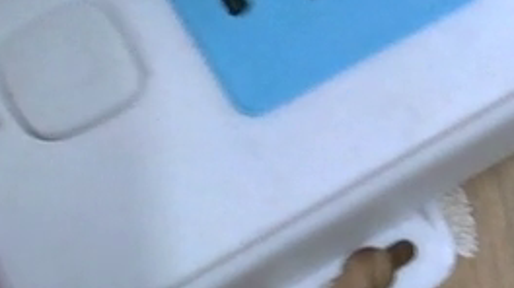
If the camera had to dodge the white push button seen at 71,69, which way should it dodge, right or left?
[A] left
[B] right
[B] right
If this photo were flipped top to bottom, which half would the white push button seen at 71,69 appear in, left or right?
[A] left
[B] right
[A] left
